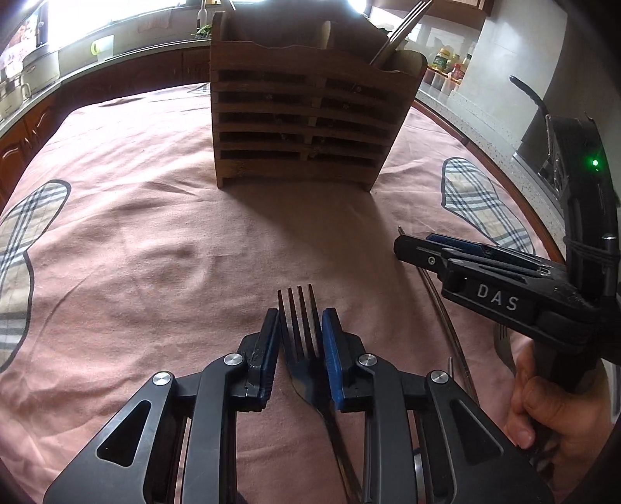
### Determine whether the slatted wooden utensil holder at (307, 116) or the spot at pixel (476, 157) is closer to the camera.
the slatted wooden utensil holder at (307, 116)

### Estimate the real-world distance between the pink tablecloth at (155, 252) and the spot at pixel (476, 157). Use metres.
about 0.546m

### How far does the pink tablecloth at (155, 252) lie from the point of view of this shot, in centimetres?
about 13.3cm

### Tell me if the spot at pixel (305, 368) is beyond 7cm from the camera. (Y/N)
Y

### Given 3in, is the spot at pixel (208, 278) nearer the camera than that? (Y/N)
N

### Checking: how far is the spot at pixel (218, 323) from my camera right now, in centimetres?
about 11.8cm

